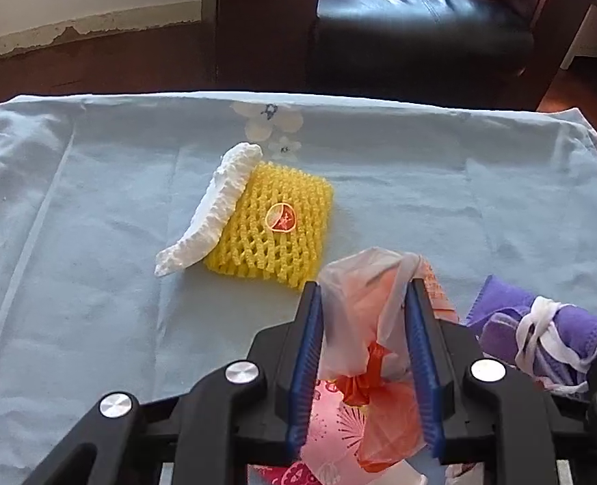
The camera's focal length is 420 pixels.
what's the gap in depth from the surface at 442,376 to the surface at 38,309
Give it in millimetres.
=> 125 mm, approximately.
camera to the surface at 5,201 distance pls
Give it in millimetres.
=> 234 mm or so.
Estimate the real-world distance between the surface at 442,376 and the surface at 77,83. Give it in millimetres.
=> Straight line: 1300 mm.
